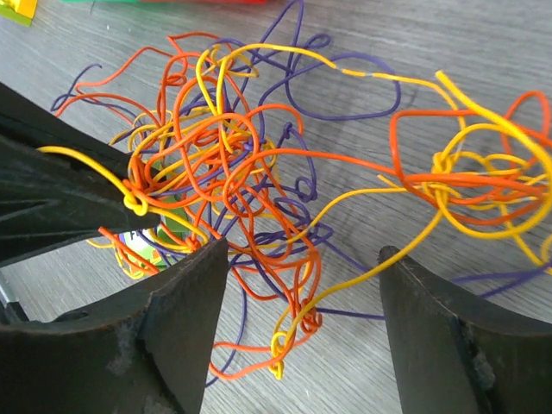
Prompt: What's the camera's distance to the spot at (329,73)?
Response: 19.6 cm.

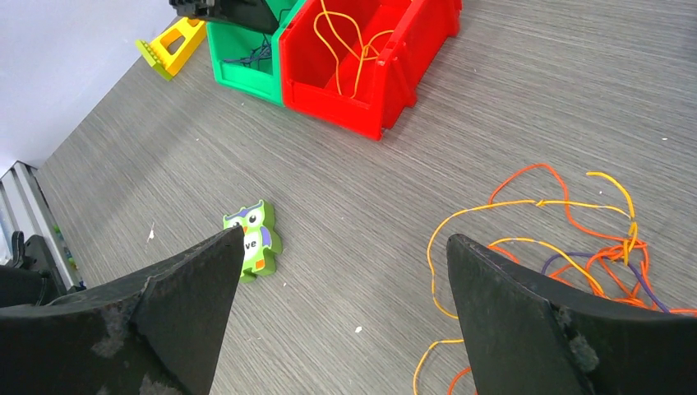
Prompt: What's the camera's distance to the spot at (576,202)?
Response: 25.4 cm.

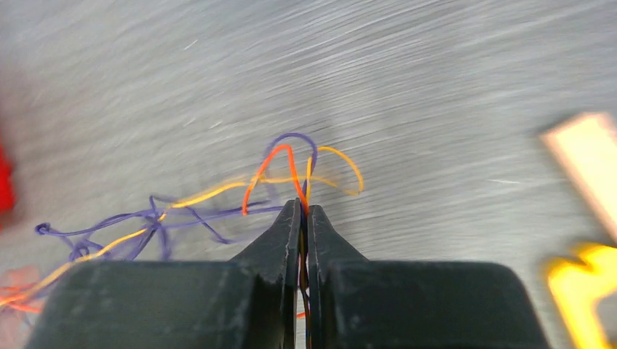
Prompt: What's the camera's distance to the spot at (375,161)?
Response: 20.0 cm.

